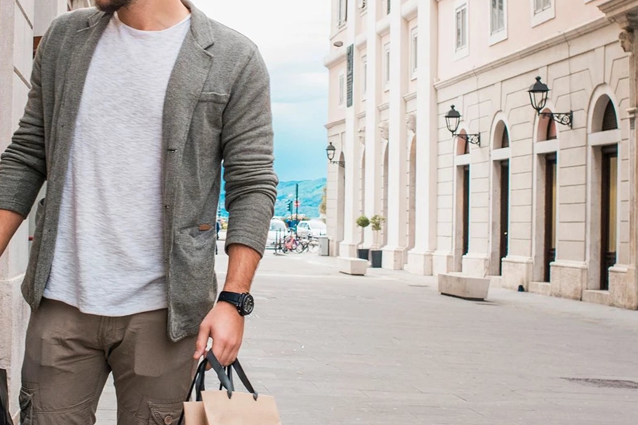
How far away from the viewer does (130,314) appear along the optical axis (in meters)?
2.90

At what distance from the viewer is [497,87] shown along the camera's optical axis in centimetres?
2831

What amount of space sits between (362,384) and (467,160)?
2129cm

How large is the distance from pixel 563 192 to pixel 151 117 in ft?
70.4

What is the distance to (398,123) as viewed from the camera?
122 feet

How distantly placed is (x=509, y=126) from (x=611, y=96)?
5.58 m

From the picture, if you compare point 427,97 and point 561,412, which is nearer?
point 561,412

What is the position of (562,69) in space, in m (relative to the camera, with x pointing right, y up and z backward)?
(4.96, 2.91, -24.18)

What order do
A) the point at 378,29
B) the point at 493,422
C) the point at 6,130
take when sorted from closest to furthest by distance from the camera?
the point at 6,130 < the point at 493,422 < the point at 378,29

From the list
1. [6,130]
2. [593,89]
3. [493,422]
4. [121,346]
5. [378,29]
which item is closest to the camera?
[121,346]

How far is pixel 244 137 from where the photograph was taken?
121 inches

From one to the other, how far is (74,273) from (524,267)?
23.5 metres

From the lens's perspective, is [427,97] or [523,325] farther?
[427,97]

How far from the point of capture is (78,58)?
3047 millimetres

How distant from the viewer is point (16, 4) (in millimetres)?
6442

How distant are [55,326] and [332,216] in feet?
154

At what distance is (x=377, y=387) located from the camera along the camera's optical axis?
962 centimetres

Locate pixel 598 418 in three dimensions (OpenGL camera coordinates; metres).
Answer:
(1.98, -1.46, -8.36)

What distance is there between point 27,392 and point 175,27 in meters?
1.01

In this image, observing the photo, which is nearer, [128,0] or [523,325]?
[128,0]

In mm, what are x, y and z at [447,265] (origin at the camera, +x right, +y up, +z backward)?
(3443, -1432, -31574)

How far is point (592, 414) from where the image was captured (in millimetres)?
8581

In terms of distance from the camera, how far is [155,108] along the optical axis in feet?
9.76
